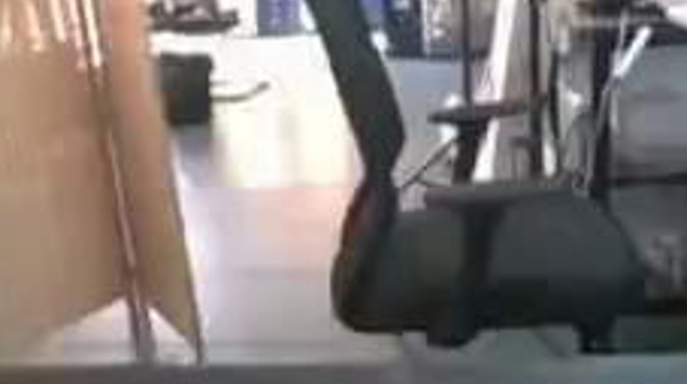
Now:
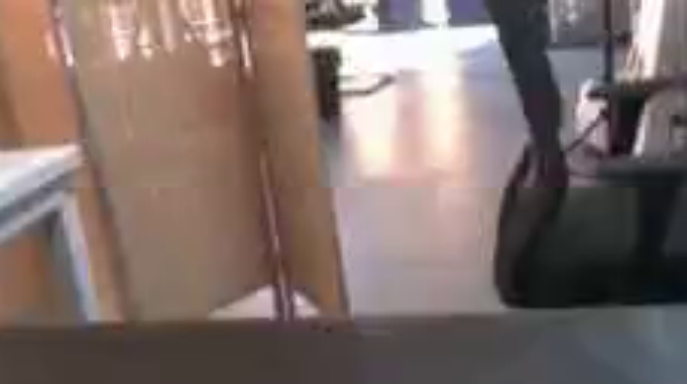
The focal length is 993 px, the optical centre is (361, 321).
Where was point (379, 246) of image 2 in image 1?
[245, 257]
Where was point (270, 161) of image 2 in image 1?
[122, 172]
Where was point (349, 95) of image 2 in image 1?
[221, 100]
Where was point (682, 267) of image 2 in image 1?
[509, 289]
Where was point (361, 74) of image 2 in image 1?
[235, 79]
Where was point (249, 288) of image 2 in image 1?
[104, 300]
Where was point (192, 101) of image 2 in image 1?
[46, 107]
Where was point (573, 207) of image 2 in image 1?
[403, 233]
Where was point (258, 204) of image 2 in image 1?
[111, 214]
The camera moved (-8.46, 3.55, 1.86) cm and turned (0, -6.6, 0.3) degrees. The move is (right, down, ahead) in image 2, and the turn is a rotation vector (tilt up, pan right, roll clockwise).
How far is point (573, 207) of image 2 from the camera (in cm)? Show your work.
In image 1: (403, 233)
Lens distortion: small
Without the rotation = (403, 233) rotated by (0, 6.6, -0.3) degrees = (518, 231)
Shift in x = 518 - 573 = -55 px
Pixels from centre = 518 - 361 = 157 px
Depth = (focal length * move right - pixels from centre * move ahead) / shift = (993 * (-8.46) - 157 * 1.86) / (-55) = (-8400.78 - 292.02) / (-55) = -8692.8 / (-55) = 158.1 cm
